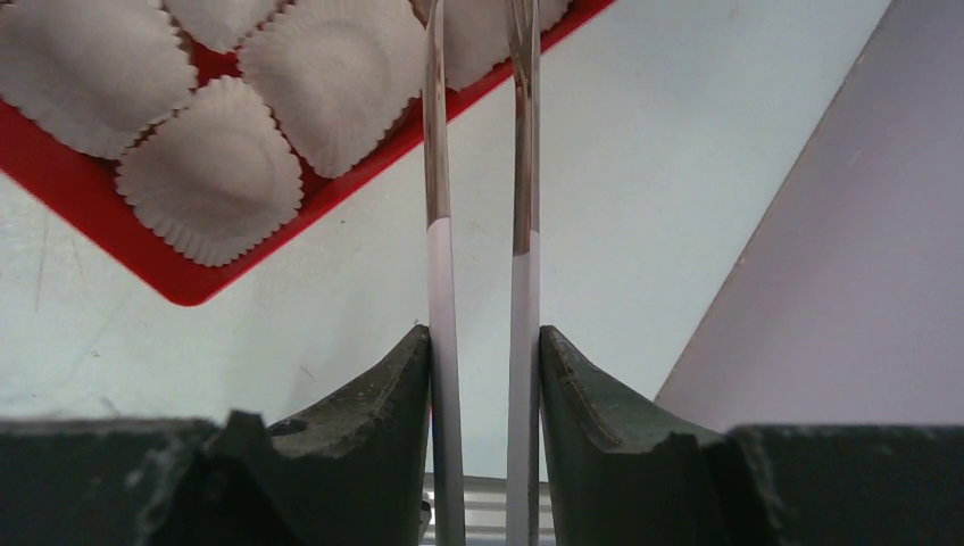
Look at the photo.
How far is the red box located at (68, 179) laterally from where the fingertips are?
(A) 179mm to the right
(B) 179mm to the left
(B)

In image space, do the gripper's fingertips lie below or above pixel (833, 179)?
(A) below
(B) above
(A)

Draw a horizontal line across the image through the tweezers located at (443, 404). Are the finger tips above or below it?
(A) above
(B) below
(A)

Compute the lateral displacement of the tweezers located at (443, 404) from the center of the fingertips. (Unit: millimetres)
10mm to the left

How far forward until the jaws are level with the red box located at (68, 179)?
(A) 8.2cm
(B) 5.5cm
(A)

